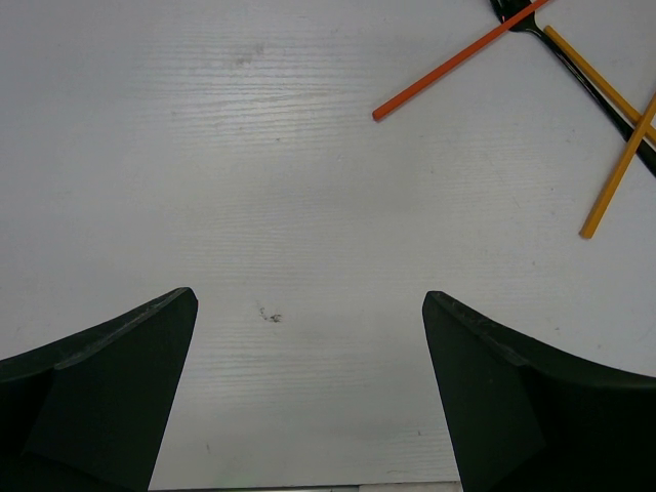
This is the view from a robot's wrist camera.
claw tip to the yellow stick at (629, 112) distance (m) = 0.281
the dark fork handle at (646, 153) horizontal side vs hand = right
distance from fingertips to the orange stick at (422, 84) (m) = 0.200
